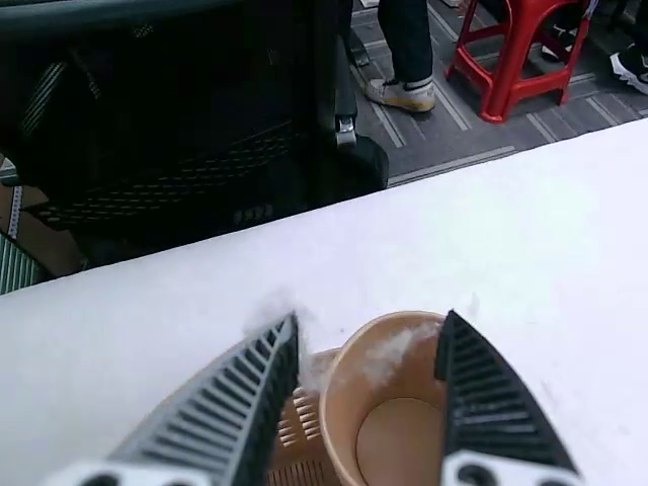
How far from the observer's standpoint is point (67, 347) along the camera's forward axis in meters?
0.37

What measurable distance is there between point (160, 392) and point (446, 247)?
0.25 m

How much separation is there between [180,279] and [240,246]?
0.06m

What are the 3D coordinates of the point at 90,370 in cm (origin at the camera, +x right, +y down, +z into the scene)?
(-17.4, 10.3, 35.9)

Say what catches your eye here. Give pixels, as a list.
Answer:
- black mesh-backed chair (152, 131)

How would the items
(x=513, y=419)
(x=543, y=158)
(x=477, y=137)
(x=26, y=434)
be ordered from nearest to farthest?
1. (x=513, y=419)
2. (x=26, y=434)
3. (x=543, y=158)
4. (x=477, y=137)

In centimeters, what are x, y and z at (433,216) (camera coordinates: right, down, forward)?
(10.3, -1.9, 39.6)

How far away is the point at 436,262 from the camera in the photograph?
37.3 centimetres

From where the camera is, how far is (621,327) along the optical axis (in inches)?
13.41

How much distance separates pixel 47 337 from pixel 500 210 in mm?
394

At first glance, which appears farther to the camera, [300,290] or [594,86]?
[594,86]

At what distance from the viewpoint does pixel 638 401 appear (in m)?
0.32

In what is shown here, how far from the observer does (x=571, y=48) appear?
1.31 m

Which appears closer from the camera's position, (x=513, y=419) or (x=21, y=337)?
(x=513, y=419)

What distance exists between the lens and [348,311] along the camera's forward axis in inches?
14.13

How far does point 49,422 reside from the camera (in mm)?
339

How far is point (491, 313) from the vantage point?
1.143 ft

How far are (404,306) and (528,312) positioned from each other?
0.300 feet
